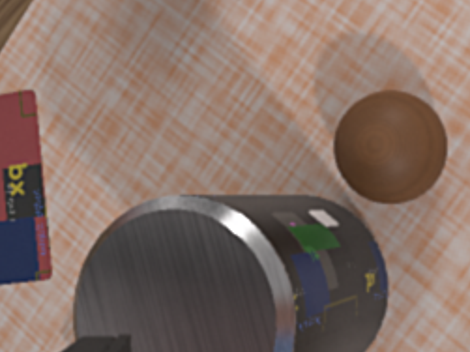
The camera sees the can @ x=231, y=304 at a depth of 276 millimeters.
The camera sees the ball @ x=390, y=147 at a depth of 326 millimeters.
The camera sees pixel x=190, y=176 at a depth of 406 millimeters.
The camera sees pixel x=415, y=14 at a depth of 366 millimeters.
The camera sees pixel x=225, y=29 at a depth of 400 millimeters.
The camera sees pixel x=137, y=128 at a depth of 417 millimeters.
